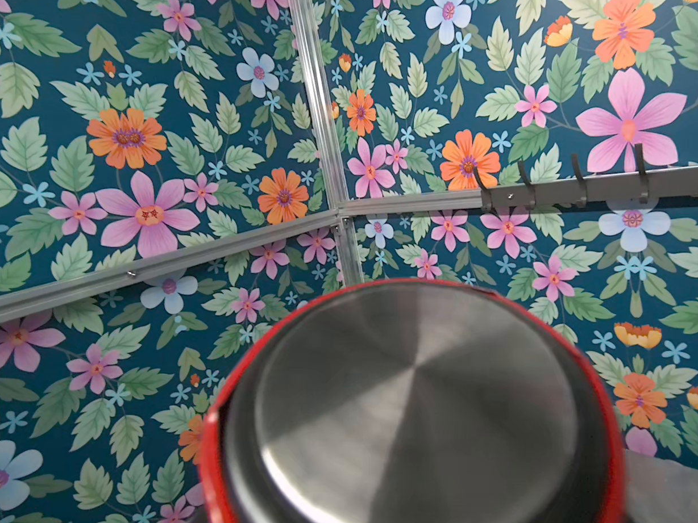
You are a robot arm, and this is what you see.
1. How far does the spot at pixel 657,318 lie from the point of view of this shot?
Roughly 50.1 cm.
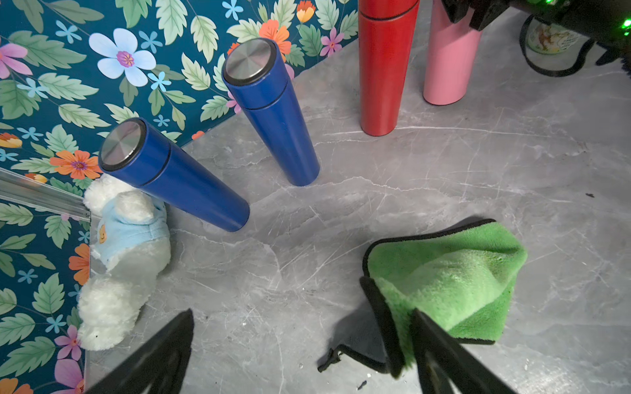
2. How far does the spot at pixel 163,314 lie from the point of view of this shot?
Roughly 39.1 cm.
